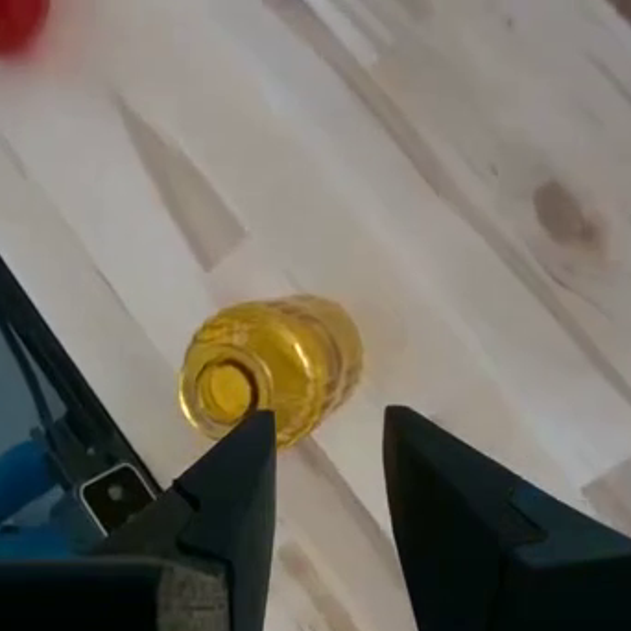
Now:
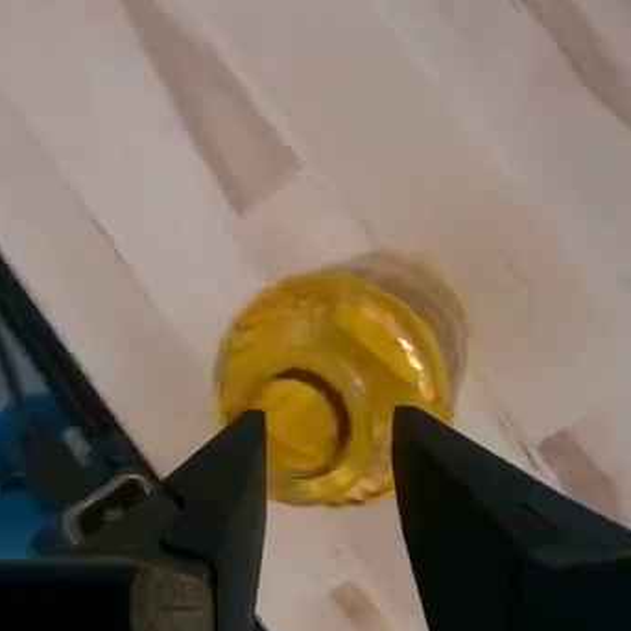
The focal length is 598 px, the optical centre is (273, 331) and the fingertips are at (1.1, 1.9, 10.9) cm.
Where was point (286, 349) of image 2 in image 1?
[221, 344]
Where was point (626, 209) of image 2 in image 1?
[459, 265]
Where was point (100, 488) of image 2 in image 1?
[104, 471]
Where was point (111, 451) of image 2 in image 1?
[111, 448]
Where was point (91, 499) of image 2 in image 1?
[97, 477]
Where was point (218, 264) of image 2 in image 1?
[192, 306]
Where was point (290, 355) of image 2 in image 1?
[223, 346]
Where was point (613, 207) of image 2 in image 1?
[451, 264]
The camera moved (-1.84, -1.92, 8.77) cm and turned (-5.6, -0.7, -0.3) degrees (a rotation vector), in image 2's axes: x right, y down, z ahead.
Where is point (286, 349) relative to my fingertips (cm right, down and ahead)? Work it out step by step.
Match in image 1: (221, 344)
Lens distortion: small
With the camera's turn undone = (221, 344) rotated by (5.6, 0.7, 0.3) degrees = (228, 285)
Disparity in y = 285 − 349 = -64 px
Pixels from centre = 285 − 331 = -46 px
Depth = (focal length × move down − pixels from centre × move ahead) ÷ disparity = (598 × (-1.92) − (-46) × 8.77) ÷ (-64) = (-1148.16 − (-403.42)) ÷ (-64) = -744.74 ÷ (-64) = 11.6 cm
Right of the camera = (x − centre x) × depth ÷ focal length = (286 − 273) × 11.6 ÷ 598 = 0.3 cm
Down from the camera = (y − centre y) × depth ÷ focal length = (349 − 331) × 11.6 ÷ 598 = 0.3 cm
From the fingertips = (right, down, depth) − fingertips = (0.3, 0.3, 11.6) − (1.1, 1.9, 10.9) = (-0.8, -1.6, 0.7) cm
Between the fingers? maybe
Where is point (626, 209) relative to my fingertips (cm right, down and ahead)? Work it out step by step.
Match in image 1: (459, 265)
Lens distortion: small
With the camera's turn undone = (459, 265) rotated by (5.6, 0.7, 0.3) degrees = (471, 206)
Disparity in x = 471 − 626 = -155 px
Pixels from centre = 471 − 273 = 198 px
Depth = (focal length × move right − pixels from centre × move ahead) ÷ disparity = (598 × (-1.84) − 198 × 8.77) ÷ (-155) = (-1100.32 − 1736.46) ÷ (-155) = -2836.78 ÷ (-155) = 18.3 cm
Right of the camera = (x − centre x) × depth ÷ focal length = (626 − 273) × 18.3 ÷ 598 = 10.8 cm
Down from the camera = (y − centre y) × depth ÷ focal length = (209 − 331) × 18.3 ÷ 598 = -3.7 cm
From the fingertips = (right, down, depth) − fingertips = (10.8, -3.7, 18.3) − (1.1, 1.9, 10.9) = (9.7, -5.6, 7.4) cm
Between the fingers? no
